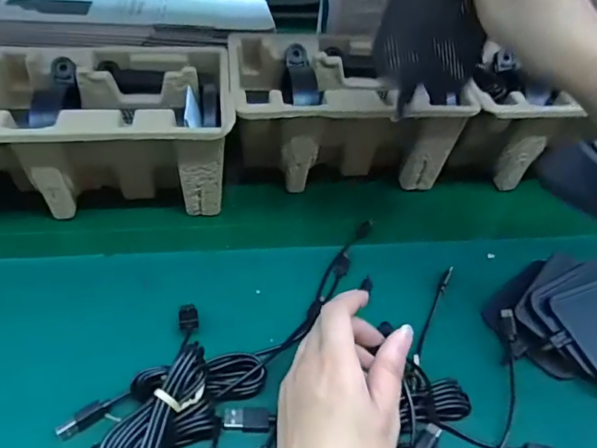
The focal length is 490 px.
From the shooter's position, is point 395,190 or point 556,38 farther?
point 395,190

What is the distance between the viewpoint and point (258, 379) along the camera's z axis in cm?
34.0

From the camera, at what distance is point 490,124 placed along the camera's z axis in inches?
18.56

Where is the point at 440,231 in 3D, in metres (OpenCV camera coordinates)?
(0.159, 0.008, 0.552)

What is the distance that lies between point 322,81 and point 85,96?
23.2 centimetres

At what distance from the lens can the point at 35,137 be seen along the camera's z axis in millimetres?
379

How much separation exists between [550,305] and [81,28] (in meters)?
0.530

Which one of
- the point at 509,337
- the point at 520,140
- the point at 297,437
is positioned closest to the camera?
the point at 297,437

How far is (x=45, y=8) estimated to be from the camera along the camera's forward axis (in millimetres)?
529

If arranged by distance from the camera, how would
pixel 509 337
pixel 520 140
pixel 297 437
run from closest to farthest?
pixel 297 437
pixel 509 337
pixel 520 140

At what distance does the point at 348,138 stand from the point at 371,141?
26 millimetres

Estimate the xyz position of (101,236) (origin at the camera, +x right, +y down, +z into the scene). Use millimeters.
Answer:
(-198, 13, 478)

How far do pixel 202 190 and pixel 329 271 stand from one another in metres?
0.137

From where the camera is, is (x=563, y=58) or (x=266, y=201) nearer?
(x=563, y=58)

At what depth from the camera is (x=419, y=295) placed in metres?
0.424

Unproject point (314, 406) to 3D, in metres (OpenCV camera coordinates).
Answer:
(0.008, 0.099, 0.264)

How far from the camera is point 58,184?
41.7cm

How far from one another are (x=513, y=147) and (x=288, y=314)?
0.291m

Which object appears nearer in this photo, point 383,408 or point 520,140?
point 383,408

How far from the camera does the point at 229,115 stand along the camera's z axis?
403 mm

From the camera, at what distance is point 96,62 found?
465mm

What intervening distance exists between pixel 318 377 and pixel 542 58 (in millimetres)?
217

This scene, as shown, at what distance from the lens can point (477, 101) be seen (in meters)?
0.457
